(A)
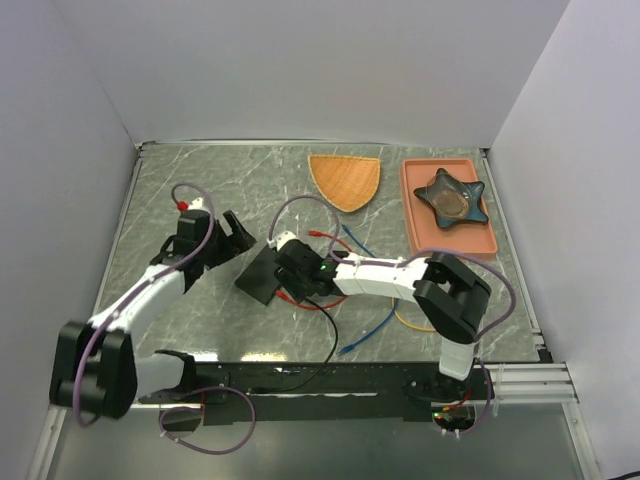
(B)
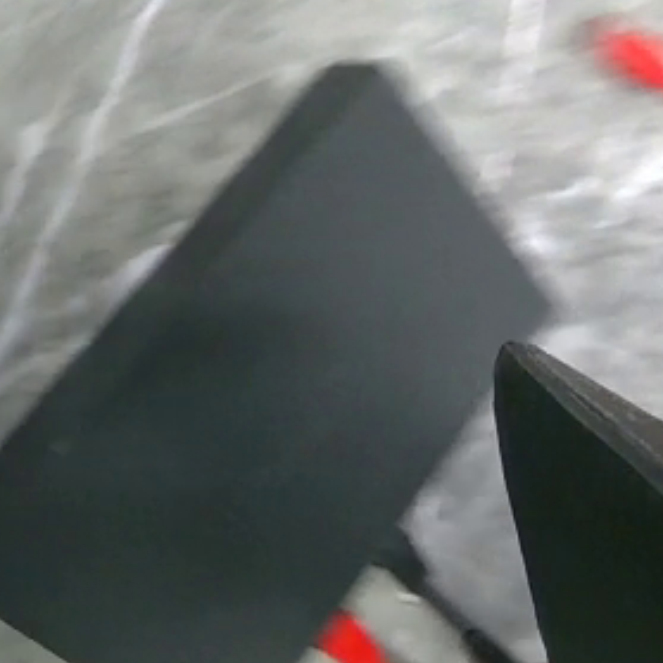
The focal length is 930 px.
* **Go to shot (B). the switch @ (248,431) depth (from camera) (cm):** 22.8
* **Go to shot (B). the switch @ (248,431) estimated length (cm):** 15.6
